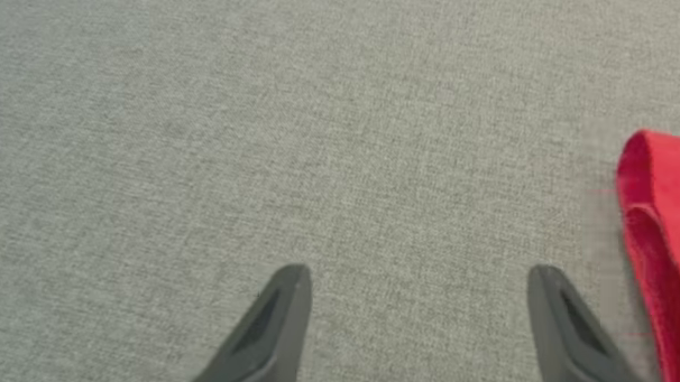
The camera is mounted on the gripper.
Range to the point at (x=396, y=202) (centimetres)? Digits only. 17.5
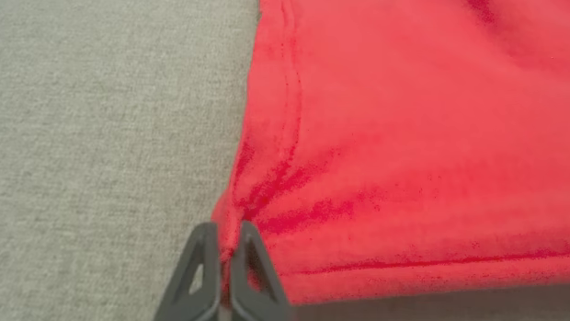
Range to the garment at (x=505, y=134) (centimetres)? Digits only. 17.0
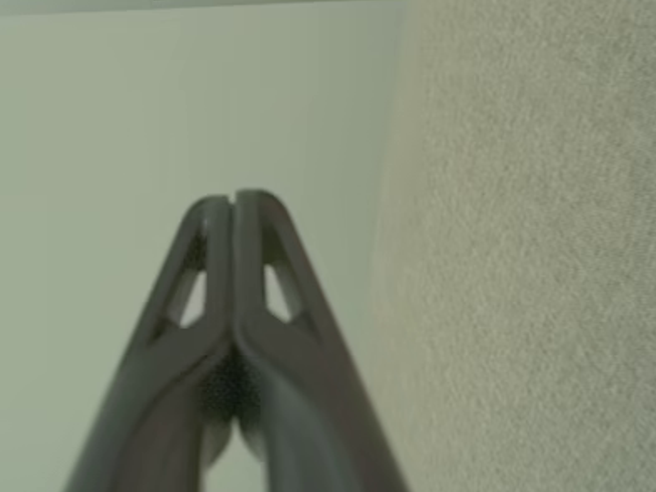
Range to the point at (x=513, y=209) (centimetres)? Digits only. 30.4
